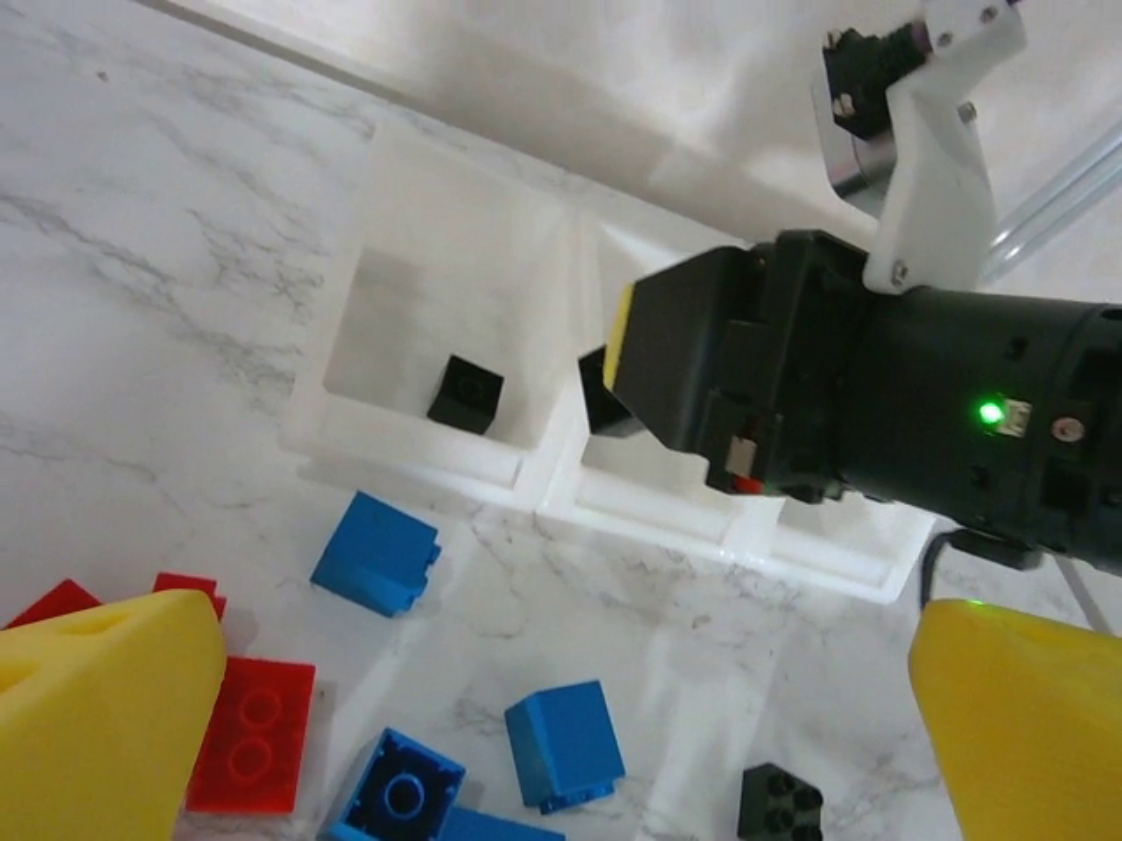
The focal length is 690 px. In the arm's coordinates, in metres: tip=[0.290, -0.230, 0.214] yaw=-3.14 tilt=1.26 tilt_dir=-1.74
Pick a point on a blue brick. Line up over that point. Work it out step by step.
Blue brick: at (563, 745)
Where the gripper would land: (281, 839)
Offset right in the image ≈ 0.091 m
Offset up in the image ≈ 0.036 m
Image right, in the arm's axes = (cos(yaw), sin(yaw)) = (cos(-3.14), sin(-3.14)) = (-1.000, -0.002)
Image up, in the arm's axes = (-sin(yaw), cos(yaw)) = (0.002, -1.000)
Move = offset right · image right + offset up · image up = 0.091 · (-1.000, -0.002) + 0.036 · (0.002, -1.000) = (-0.091, -0.036) m
Goal = tip + move = (0.290, -0.230) + (-0.091, -0.036) = (0.199, -0.266) m
Distance to move = √((-0.091)² + (-0.036)²) = 0.098 m
Lined up before moving (within 0.02 m)? 0.098 ≥ 0.02, so no
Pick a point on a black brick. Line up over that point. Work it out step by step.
Black brick: at (777, 806)
Where the gripper would land: (281, 839)
Offset right in the image ≈ 0.205 m
Offset up in the image ≈ 0.028 m
Image right, in the arm's axes = (cos(yaw), sin(yaw)) = (cos(-3.14), sin(-3.14)) = (-1.000, -0.002)
Image up, in the arm's axes = (-sin(yaw), cos(yaw)) = (0.002, -1.000)
Move = offset right · image right + offset up · image up = 0.205 · (-1.000, -0.002) + 0.028 · (0.002, -1.000) = (-0.205, -0.028) m
Goal = tip + move = (0.290, -0.230) + (-0.205, -0.028) = (0.085, -0.258) m
Distance to move = √((-0.205)² + (-0.028)²) = 0.207 m
Lined up before moving (within 0.02 m)? 0.207 ≥ 0.02, so no
